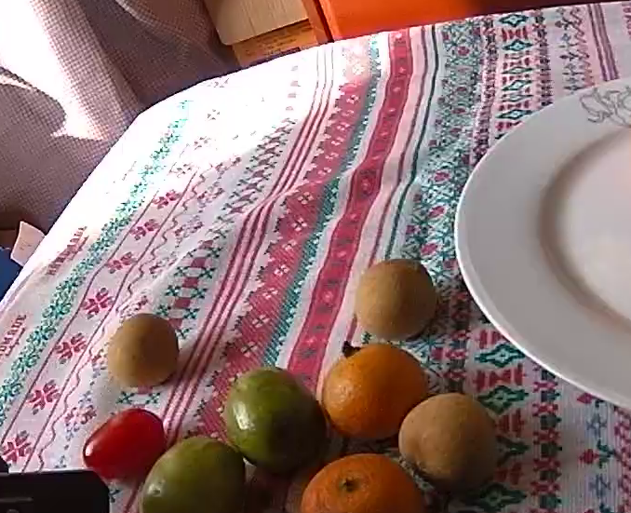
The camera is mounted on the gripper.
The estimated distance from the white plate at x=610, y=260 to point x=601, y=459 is eighty millimetres.
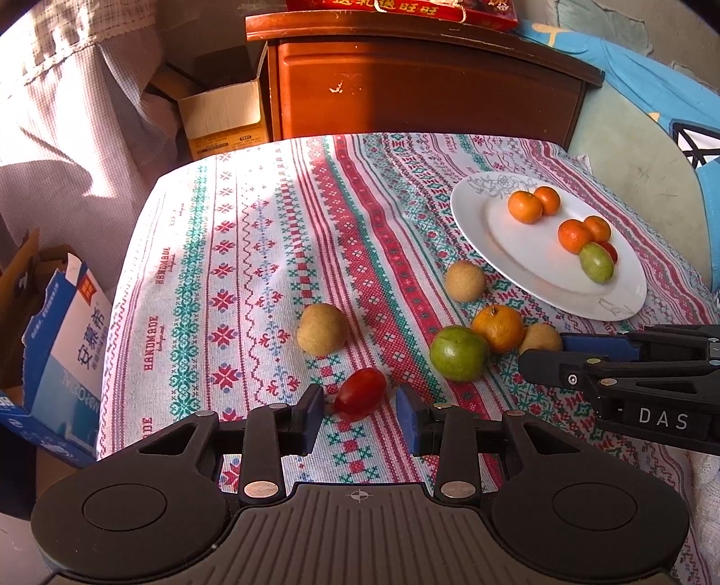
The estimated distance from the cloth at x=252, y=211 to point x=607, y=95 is five hundred thirty millimetres.
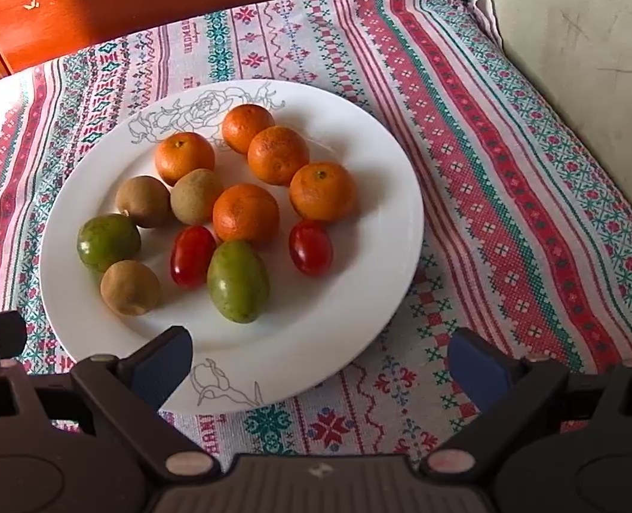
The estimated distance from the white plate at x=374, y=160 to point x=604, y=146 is one hundred forty-seven millimetres.
